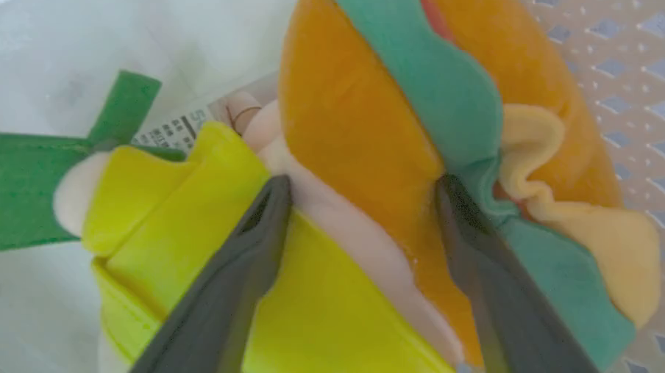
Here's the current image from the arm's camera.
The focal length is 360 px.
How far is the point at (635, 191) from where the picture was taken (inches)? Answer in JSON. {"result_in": 4.1}
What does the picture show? A gripper's dark fingers over colorful soft items that look like plush toys, one yellow and green and the other orange-brown and teal.
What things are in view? Gripper fingers, colorful plush-like items, a printed label, a perforated surface
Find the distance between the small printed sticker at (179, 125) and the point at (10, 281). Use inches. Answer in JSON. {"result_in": 4.2}
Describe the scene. Two dark gripper fingers reach in from the bottom over soft, plush-like items. One is bright yellow with a white part and green pieces, and the other is orange-brown with teal and peach ruffled layers. Behind them are a pale surface, a printed label and a light perforated surface.
